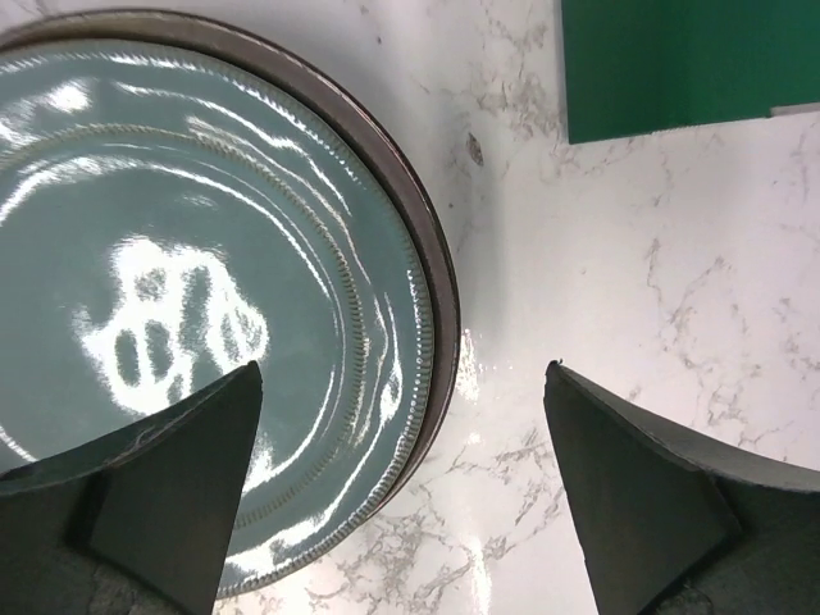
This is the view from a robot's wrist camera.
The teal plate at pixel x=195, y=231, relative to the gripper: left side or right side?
left

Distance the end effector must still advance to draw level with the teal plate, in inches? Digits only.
2.7

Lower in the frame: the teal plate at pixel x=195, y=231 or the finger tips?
the finger tips

